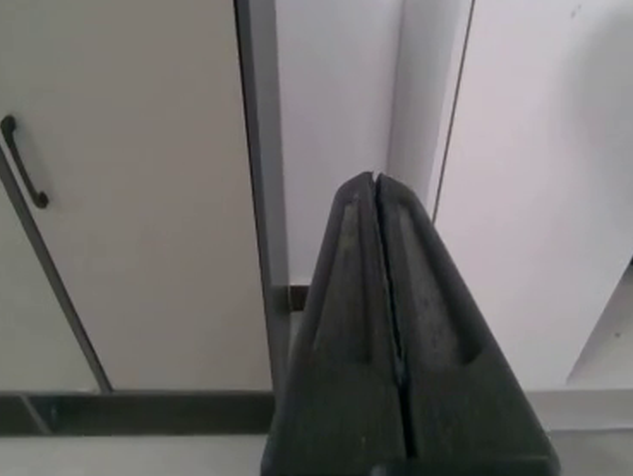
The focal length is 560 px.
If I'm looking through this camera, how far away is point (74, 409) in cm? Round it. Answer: 94 centimetres
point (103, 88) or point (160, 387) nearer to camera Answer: point (103, 88)
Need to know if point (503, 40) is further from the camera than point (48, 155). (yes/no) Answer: no
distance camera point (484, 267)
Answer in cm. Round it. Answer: 67 centimetres
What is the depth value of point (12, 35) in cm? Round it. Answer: 47 centimetres
